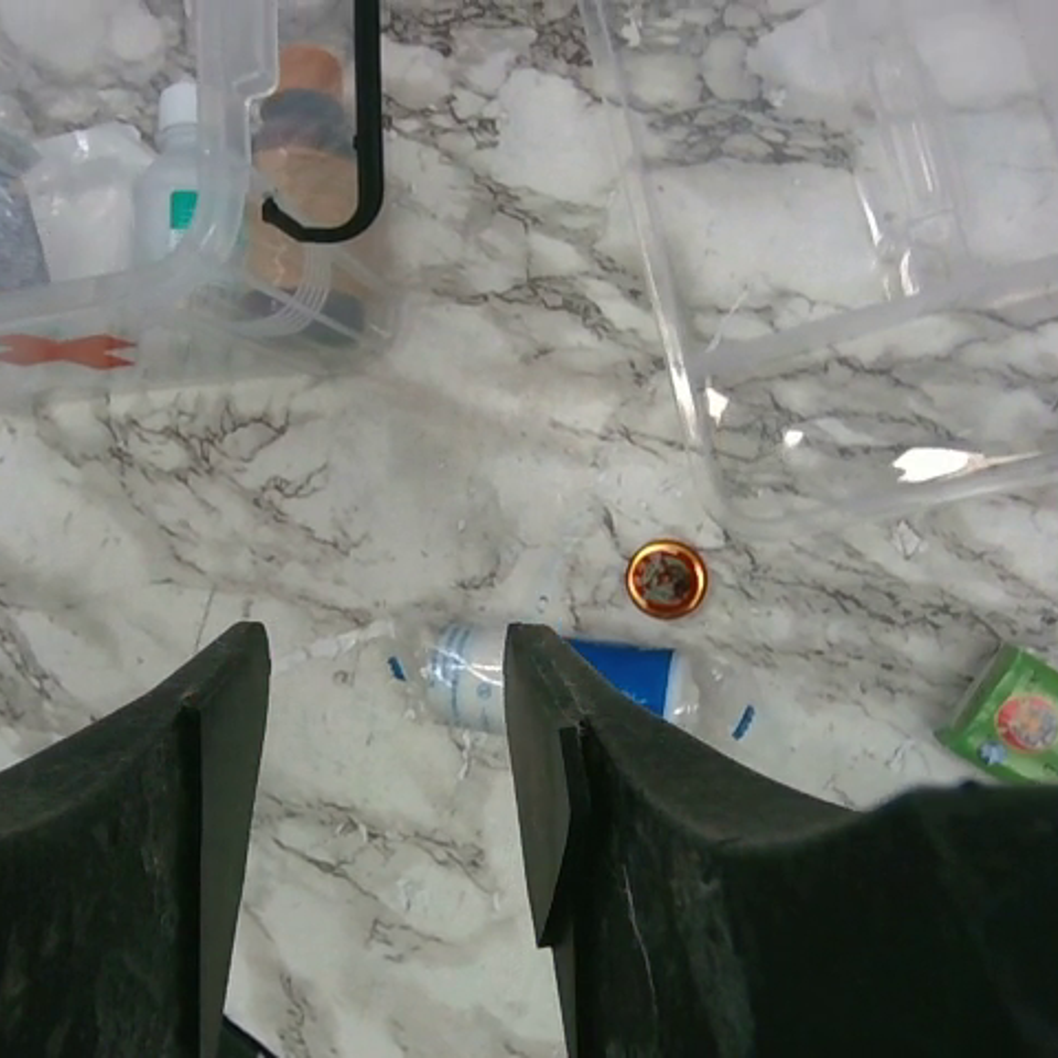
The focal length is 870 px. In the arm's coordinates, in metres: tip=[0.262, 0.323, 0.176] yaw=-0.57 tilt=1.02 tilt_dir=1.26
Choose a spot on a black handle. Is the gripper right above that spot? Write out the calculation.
Black handle: at (369, 126)
Where the gripper would land: (575, 623)
Offset right in the image ≈ -0.044 m
Offset up in the image ≈ 0.148 m
Image right, in the arm's axes = (cos(yaw), sin(yaw)) = (cos(-0.57), sin(-0.57)) = (0.842, -0.540)
Image up, in the arm's axes = (-sin(yaw), cos(yaw)) = (0.540, 0.842)
Move = offset right · image right + offset up · image up = -0.044 · (0.842, -0.540) + 0.148 · (0.540, 0.842) = (0.043, 0.148) m
Goal = tip + move = (0.262, 0.323) + (0.043, 0.148) = (0.305, 0.471) m
Distance to move = √(0.043² + 0.148²) = 0.154 m
Lined up (within 0.02 m)? 0.154 ≥ 0.02, so no
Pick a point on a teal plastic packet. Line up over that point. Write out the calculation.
Teal plastic packet: at (1030, 726)
Where the gripper would land: (575, 623)
Offset right in the image ≈ 0.127 m
Offset up in the image ≈ -0.027 m
Image right, in the arm's axes = (cos(yaw), sin(yaw)) = (cos(-0.57), sin(-0.57)) = (0.842, -0.540)
Image up, in the arm's axes = (-sin(yaw), cos(yaw)) = (0.540, 0.842)
Move = offset right · image right + offset up · image up = 0.127 · (0.842, -0.540) + (-0.027) · (0.540, 0.842) = (0.092, -0.091) m
Goal = tip + move = (0.262, 0.323) + (0.092, -0.091) = (0.354, 0.232) m
Distance to move = √(0.092² + (-0.091)²) = 0.129 m
Lined up before moving (within 0.02 m)? 0.129 ≥ 0.02, so no
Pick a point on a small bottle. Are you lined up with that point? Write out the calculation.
Small bottle: at (168, 188)
Where the gripper would land: (575, 623)
Offset right in the image ≈ -0.132 m
Offset up in the image ≈ 0.155 m
Image right, in the arm's axes = (cos(yaw), sin(yaw)) = (cos(-0.57), sin(-0.57)) = (0.842, -0.540)
Image up, in the arm's axes = (-sin(yaw), cos(yaw)) = (0.540, 0.842)
Move = offset right · image right + offset up · image up = -0.132 · (0.842, -0.540) + 0.155 · (0.540, 0.842) = (-0.027, 0.202) m
Goal = tip + move = (0.262, 0.323) + (-0.027, 0.202) = (0.235, 0.525) m
Distance to move = √((-0.027)² + 0.202²) = 0.204 m
Lined up (within 0.02 m)? 0.204 ≥ 0.02, so no
